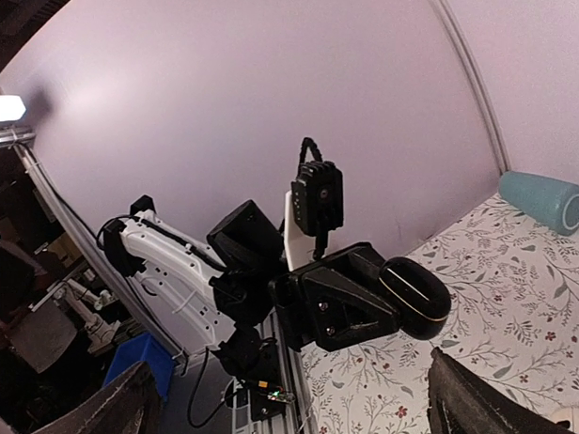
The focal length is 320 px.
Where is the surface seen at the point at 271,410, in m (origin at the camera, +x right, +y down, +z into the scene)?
(-0.033, 0.350, 0.510)

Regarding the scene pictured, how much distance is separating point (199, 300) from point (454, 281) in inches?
18.47

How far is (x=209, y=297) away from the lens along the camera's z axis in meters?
0.379

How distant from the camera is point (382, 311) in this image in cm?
18.5

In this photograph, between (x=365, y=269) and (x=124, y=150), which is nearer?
(x=365, y=269)

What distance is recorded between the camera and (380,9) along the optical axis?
0.599 meters

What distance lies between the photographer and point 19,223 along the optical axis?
65.8 cm

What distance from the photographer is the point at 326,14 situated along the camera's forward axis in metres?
0.595

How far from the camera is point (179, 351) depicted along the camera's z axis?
0.795m

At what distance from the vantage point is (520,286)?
446 millimetres

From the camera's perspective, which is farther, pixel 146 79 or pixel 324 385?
pixel 146 79

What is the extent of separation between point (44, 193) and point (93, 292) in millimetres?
623

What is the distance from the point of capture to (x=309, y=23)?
1.961 feet

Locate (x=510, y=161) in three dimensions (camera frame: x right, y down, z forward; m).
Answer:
(0.590, -0.148, 0.706)

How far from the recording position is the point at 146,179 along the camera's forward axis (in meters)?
0.665

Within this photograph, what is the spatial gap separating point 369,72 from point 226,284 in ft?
1.786

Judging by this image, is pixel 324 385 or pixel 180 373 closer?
pixel 324 385

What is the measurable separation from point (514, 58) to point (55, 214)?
1101 mm

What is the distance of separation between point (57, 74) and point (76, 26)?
0.119m

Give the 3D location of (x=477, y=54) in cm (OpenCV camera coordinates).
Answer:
(44.8, -38.6, 60.8)

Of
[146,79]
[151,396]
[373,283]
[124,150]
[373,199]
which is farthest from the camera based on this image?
[373,199]

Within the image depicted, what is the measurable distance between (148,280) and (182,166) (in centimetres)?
28.0

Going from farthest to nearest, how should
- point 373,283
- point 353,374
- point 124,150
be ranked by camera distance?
point 124,150
point 353,374
point 373,283
